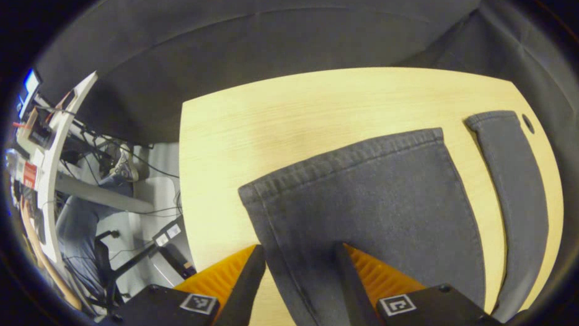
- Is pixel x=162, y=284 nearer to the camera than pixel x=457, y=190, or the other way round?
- pixel x=457, y=190
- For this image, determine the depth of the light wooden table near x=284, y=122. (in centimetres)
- around 19.8 centimetres
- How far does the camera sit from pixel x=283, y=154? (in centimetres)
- around 18.6 centimetres
